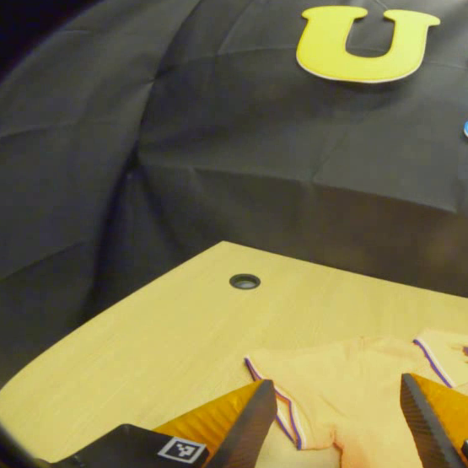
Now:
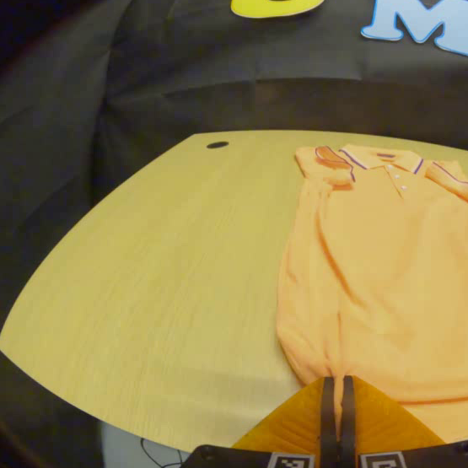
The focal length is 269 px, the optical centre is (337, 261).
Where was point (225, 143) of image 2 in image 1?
[256, 281]
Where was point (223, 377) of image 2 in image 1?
out of view
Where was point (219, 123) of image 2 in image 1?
[256, 235]
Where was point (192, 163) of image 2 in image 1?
[196, 317]
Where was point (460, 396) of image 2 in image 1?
out of view
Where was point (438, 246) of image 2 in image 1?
out of view
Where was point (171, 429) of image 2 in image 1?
out of view
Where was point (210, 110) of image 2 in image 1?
[248, 212]
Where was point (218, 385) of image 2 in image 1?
out of view
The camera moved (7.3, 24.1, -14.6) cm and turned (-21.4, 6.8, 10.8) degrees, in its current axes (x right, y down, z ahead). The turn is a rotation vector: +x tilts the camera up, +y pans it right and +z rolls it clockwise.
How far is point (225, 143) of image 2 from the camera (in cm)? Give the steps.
Same point in image 1: (256, 281)
Lens distortion: too large to triangulate
Estimated depth: about 58.2 cm
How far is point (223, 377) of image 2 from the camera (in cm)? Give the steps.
Same point in image 1: out of view, so can't triangulate
Estimated depth: about 16.8 cm
